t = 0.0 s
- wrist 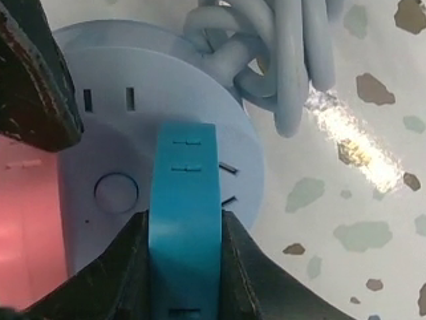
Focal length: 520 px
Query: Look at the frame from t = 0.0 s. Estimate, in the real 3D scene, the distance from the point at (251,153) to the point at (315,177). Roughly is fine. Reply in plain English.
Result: A string stretched from the point at (251,153) to the point at (315,177) would measure 4 in.
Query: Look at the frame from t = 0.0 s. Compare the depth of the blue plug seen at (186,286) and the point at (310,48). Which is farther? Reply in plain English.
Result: Of the pair the blue plug seen at (186,286) and the point at (310,48), the one farther out is the point at (310,48).
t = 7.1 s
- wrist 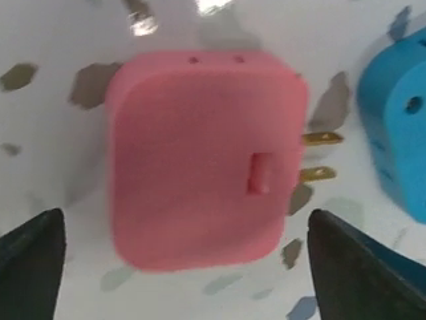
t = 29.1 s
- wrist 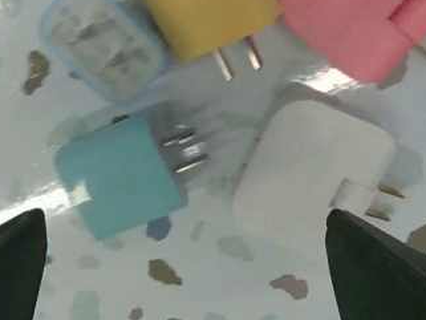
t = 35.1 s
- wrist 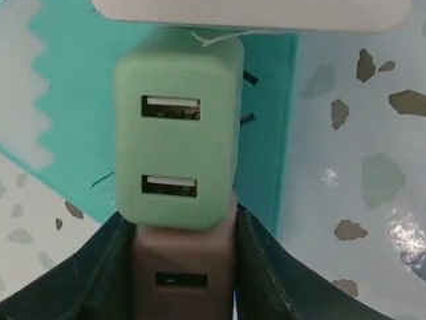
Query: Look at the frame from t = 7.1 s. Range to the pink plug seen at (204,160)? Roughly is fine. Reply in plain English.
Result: The pink plug seen at (204,160) appears at a camera distance of 6 in.
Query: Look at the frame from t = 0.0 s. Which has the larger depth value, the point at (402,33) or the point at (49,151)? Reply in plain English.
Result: Of the two, the point at (402,33) and the point at (49,151), the farther is the point at (402,33).
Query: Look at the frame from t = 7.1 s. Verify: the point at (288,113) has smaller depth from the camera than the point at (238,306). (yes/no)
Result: yes
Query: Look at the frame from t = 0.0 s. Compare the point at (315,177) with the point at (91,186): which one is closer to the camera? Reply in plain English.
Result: Comparing the point at (315,177) and the point at (91,186), the smaller distance from the camera belongs to the point at (91,186).
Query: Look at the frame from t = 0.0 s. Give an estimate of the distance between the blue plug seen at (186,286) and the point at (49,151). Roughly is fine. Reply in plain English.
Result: In the real scene, the blue plug seen at (186,286) and the point at (49,151) are separated by 2 in, point to point.
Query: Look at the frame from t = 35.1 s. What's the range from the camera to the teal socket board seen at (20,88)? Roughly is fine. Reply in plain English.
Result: The range from the camera to the teal socket board seen at (20,88) is 6 in.
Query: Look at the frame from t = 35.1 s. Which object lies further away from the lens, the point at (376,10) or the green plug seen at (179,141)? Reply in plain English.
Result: Comparing the green plug seen at (179,141) and the point at (376,10), the more distant object is the green plug seen at (179,141).
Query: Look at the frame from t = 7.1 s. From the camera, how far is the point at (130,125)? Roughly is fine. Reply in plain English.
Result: The distance between the lens and the point at (130,125) is 5 in.
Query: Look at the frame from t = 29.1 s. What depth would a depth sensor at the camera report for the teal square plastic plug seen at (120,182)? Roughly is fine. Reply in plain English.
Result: The teal square plastic plug seen at (120,182) appears at a camera distance of 8 in.
